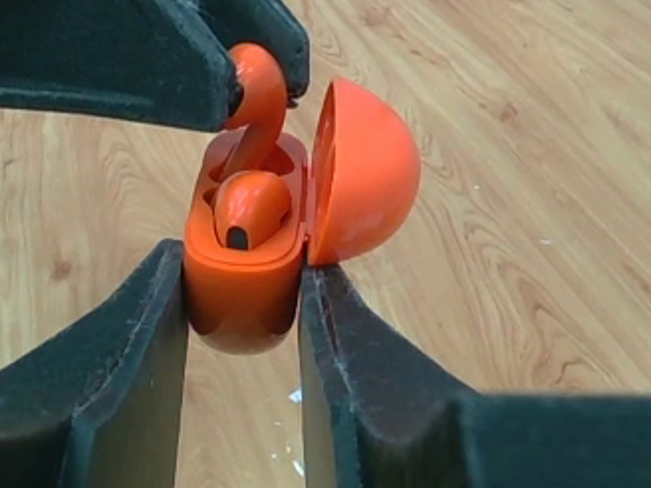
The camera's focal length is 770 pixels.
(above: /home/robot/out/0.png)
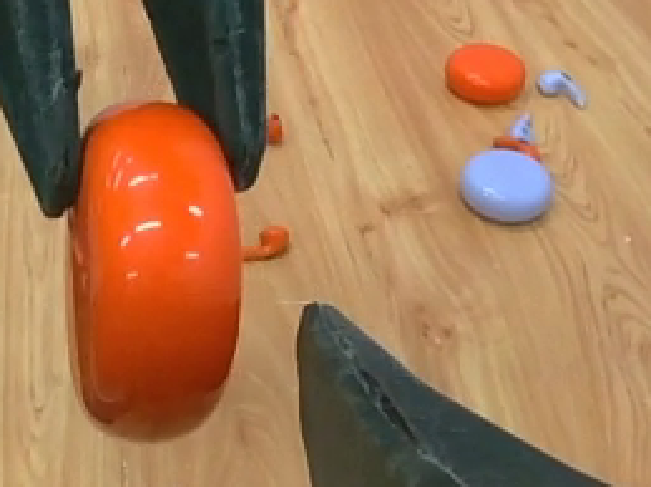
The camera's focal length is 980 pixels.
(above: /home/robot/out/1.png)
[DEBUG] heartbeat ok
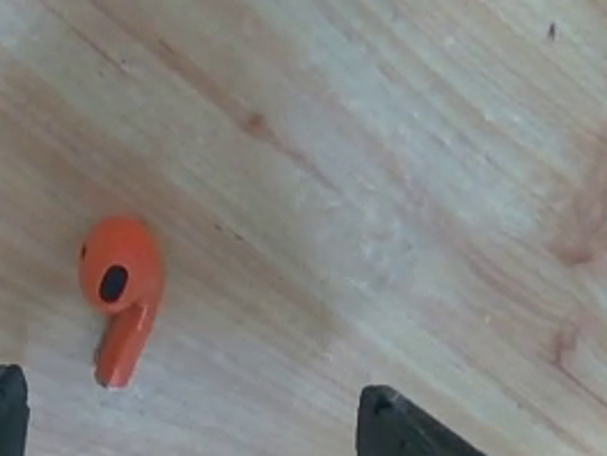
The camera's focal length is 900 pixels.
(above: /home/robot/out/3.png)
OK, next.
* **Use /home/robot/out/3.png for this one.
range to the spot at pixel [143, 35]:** 14cm
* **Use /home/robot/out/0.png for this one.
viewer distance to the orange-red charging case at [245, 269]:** 12cm
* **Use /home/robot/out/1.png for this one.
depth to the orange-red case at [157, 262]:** 12cm
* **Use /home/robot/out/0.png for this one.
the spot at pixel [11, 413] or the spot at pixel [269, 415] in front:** the spot at pixel [11, 413]
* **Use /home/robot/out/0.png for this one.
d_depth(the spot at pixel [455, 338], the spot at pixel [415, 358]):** 35cm
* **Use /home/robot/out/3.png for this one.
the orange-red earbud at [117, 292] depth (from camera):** 15cm
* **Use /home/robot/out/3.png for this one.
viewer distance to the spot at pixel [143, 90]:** 14cm
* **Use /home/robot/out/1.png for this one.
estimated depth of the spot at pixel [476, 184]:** 55cm
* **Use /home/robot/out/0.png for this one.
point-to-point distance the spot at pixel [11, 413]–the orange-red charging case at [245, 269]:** 6cm
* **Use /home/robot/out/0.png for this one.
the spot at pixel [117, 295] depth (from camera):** 11cm
